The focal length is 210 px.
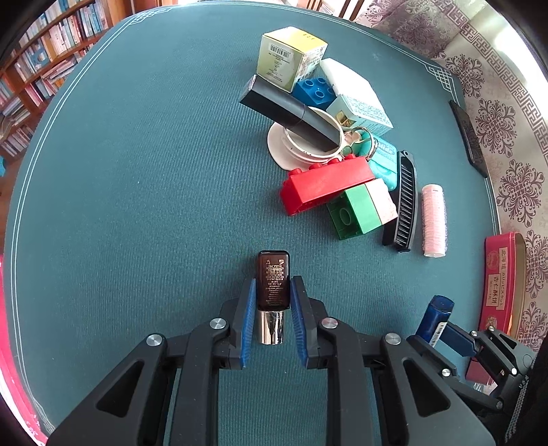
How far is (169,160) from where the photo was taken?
0.467ft

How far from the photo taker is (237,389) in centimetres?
12.0

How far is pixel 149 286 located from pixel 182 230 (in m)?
0.047

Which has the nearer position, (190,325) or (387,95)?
(190,325)

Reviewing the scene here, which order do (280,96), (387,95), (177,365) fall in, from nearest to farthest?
(177,365) < (280,96) < (387,95)

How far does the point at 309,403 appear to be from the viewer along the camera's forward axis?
0.125 m

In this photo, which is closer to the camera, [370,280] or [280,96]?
[280,96]

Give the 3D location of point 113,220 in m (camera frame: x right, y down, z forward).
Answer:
(-0.119, -0.007, 0.127)

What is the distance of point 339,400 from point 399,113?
28.9 centimetres

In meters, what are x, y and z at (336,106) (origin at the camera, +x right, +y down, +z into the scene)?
(0.053, -0.100, 0.145)

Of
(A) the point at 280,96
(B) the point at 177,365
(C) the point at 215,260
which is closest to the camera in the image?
(B) the point at 177,365

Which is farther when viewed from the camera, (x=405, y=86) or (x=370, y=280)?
(x=405, y=86)

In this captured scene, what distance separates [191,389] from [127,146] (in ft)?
0.587

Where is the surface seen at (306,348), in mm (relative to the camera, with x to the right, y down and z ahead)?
(13, 43, 67)

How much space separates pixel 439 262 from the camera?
169 mm

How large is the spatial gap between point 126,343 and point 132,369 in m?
0.094

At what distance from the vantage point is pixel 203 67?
165 mm

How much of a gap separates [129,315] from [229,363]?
0.103 meters

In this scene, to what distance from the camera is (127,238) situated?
0.416 feet

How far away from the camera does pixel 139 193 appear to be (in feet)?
0.440

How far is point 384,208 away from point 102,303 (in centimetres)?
21.9

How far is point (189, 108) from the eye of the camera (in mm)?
153

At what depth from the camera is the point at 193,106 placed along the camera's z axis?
0.154m
